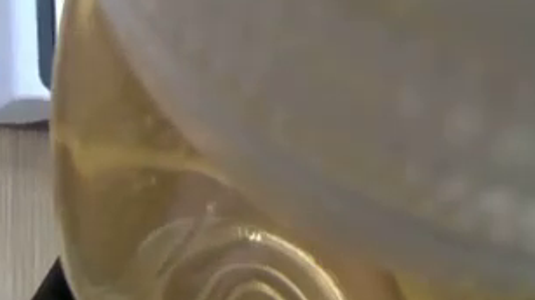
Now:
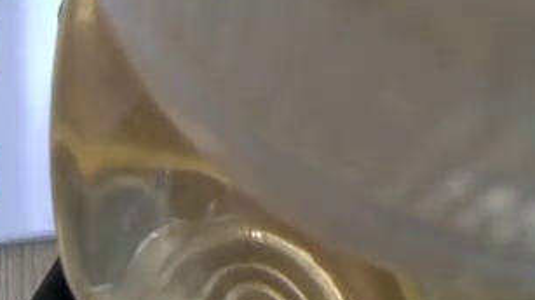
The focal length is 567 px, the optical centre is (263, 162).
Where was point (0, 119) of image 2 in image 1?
out of view
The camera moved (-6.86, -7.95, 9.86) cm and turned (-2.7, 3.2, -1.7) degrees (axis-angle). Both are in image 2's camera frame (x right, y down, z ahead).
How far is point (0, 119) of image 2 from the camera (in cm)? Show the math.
Same point in image 1: out of view, so can't triangulate
Depth ≈ 21.9 cm
